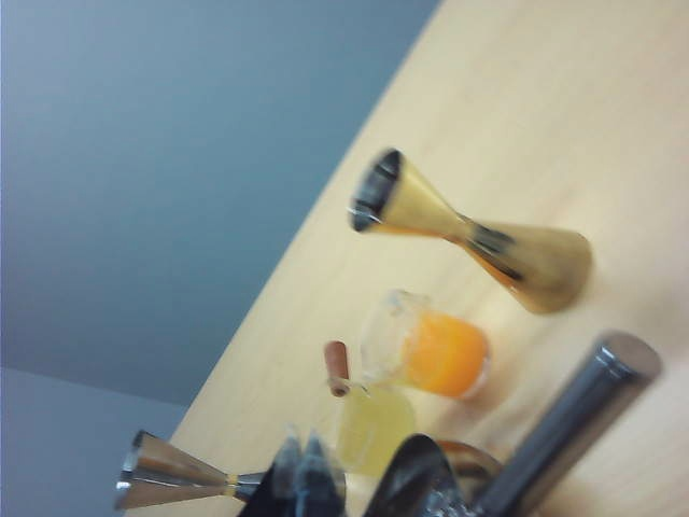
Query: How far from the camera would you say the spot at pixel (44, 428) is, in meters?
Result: 2.384 meters
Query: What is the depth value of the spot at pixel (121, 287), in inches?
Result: 84.7 inches
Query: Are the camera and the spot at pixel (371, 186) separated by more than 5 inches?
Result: yes
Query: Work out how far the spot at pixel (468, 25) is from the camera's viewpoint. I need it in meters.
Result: 0.493 meters
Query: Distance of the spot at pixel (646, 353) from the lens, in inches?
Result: 5.7 inches
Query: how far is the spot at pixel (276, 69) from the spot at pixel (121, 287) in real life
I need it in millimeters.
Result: 1225 millimeters
